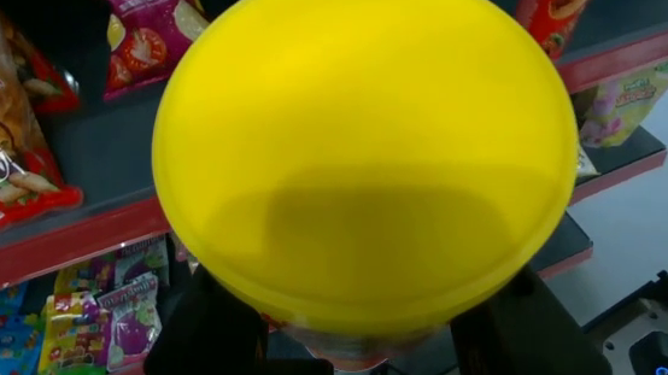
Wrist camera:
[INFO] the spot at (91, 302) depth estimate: 70.0 cm
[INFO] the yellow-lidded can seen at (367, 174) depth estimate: 6.5 cm
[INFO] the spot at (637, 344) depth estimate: 39.2 cm
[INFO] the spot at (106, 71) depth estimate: 48.5 cm
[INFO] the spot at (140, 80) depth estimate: 45.2 cm
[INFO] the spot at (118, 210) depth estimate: 34.2 cm
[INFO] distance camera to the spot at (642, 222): 138.8 cm
